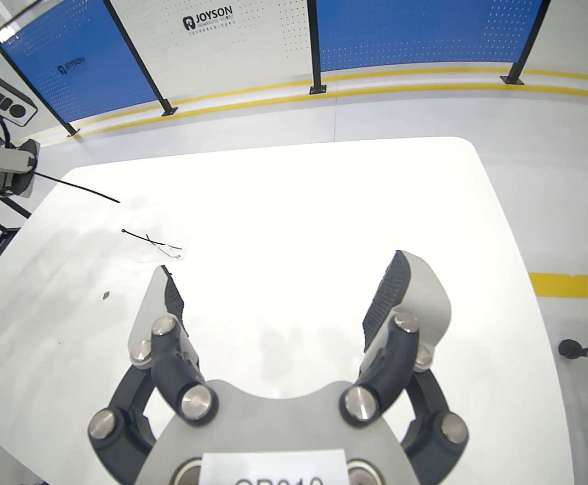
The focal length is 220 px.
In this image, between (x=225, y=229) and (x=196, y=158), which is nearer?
(x=225, y=229)

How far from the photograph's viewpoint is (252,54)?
1.516 m

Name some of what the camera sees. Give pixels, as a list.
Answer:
- held zip tie (87,189)

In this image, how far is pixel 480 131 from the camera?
1.235 meters

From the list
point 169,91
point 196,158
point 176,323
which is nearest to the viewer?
point 176,323

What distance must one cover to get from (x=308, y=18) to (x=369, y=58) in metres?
0.497

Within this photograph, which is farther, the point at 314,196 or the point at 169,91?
the point at 169,91

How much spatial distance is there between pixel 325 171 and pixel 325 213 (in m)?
0.098

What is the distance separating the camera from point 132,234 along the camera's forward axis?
41.3 centimetres

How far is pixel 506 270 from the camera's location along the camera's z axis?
24.7 cm

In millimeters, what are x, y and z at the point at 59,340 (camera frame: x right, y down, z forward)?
(-348, 150, 328)

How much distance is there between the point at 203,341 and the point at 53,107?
9.535 feet

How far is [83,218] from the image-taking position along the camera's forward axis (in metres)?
0.471

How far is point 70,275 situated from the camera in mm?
394

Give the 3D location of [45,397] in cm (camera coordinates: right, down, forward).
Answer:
(-33.2, 21.3, 28.3)

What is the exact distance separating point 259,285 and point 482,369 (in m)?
0.258

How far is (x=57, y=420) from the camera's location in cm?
26.3

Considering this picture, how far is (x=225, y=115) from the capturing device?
5.659 ft
